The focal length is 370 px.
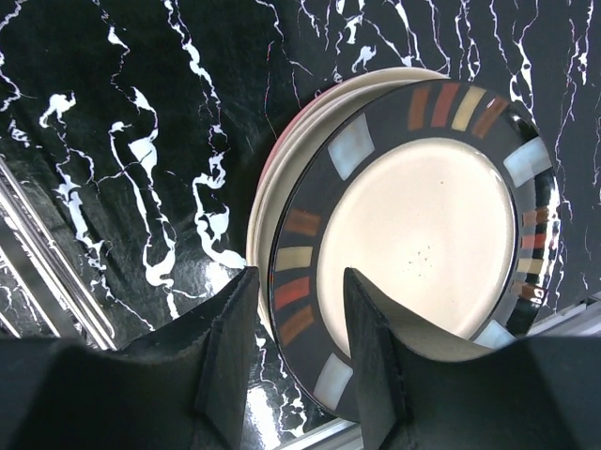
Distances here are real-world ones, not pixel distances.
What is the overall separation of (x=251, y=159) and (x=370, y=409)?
0.181m

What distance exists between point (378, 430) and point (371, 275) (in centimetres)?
15.3

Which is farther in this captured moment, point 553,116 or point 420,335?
point 553,116

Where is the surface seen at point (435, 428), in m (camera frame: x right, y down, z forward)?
(0.020, 0.031, 0.056)

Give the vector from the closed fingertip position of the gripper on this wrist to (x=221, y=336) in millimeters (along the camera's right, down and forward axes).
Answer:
(-17, 5, -66)

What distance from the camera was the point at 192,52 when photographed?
214 mm

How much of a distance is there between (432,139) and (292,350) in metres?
0.149

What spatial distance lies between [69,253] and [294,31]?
193 millimetres

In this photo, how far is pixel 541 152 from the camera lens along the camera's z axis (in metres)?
0.240

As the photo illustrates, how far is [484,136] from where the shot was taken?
0.229 m

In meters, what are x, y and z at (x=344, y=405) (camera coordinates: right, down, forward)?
(0.025, 0.109, 0.227)

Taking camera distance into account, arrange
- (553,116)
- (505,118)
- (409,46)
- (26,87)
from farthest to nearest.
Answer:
(553,116)
(409,46)
(505,118)
(26,87)

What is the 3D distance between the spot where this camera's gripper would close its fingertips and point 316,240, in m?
0.058

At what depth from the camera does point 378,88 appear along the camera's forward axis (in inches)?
8.28

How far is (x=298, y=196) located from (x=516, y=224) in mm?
169

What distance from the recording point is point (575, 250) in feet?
1.248

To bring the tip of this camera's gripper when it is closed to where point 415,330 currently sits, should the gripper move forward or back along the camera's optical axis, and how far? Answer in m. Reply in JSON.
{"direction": "back", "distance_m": 0.066}

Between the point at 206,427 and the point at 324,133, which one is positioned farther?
the point at 324,133

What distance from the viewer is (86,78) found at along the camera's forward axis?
0.199 meters

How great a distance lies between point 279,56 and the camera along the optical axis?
23.1 centimetres

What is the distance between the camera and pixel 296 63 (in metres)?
0.236

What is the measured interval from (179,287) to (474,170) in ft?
0.686

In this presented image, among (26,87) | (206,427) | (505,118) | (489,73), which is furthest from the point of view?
(489,73)

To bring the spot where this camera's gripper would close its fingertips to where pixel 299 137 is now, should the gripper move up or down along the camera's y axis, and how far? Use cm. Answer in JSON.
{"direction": "up", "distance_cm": 6.9}

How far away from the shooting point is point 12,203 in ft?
0.657

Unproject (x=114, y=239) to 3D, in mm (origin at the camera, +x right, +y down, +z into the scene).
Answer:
(-116, 6, 223)

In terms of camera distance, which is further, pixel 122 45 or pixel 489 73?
pixel 489 73
